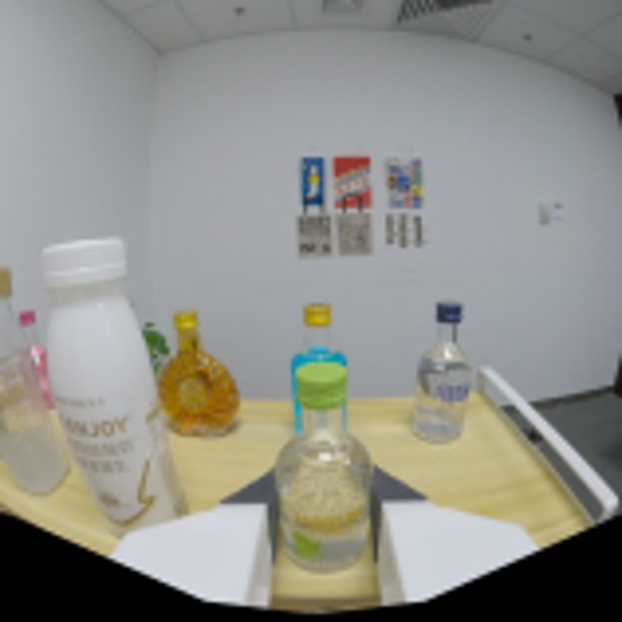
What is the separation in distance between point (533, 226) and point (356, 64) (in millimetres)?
1468

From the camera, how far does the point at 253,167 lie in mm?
1800

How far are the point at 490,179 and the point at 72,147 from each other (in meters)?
2.212

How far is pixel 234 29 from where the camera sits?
152.3 centimetres

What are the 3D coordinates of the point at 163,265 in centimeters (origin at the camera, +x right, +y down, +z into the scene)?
(-89.3, -27.1, 193.8)

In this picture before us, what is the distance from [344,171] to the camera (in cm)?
178.4

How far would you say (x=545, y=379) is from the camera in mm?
1991

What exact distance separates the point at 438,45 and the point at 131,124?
1931mm

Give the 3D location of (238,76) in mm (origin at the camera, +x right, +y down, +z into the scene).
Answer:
(-443, -1405, 1681)

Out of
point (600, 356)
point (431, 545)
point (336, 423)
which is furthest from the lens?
point (600, 356)

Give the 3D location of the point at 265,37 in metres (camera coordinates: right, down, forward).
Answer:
(-0.288, -1.697, 1.611)

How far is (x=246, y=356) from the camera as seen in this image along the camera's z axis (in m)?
2.032

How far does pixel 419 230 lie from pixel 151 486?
1909mm

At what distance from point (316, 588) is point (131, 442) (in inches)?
4.02

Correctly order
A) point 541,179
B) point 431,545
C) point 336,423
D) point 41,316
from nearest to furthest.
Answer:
point 431,545
point 336,423
point 41,316
point 541,179

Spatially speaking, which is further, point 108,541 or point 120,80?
point 120,80

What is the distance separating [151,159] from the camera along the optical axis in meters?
1.806

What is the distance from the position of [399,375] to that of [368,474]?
1991 millimetres

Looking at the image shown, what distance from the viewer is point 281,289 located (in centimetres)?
193.7

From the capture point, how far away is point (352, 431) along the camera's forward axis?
0.811 feet

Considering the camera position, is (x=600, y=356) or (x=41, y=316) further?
(x=600, y=356)

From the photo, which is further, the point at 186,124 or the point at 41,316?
the point at 186,124

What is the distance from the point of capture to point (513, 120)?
1641 millimetres
